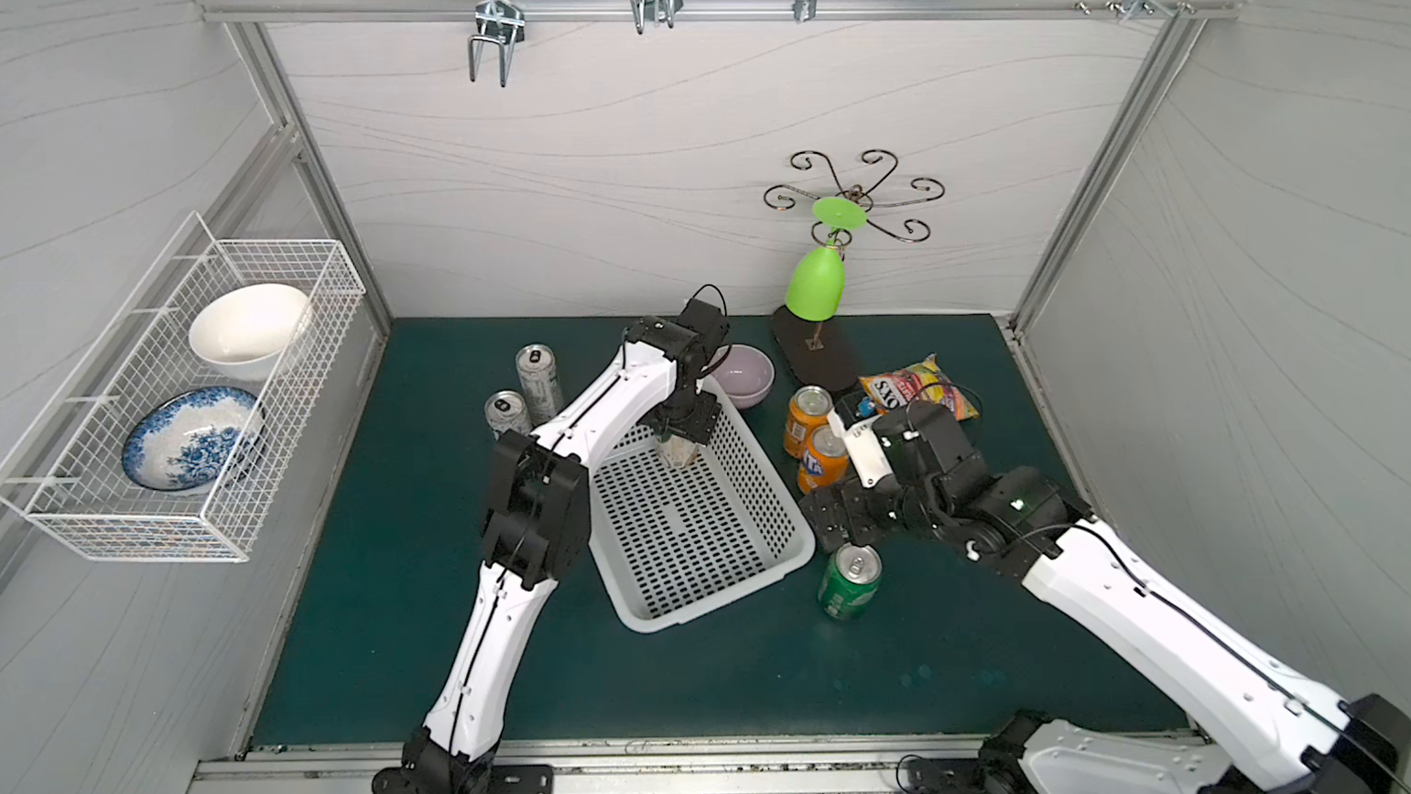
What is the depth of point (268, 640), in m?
0.91
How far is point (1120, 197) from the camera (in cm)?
103.7
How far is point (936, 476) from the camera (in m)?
0.56
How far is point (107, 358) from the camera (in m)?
0.65
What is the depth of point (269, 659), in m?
0.90
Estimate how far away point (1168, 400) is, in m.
0.75
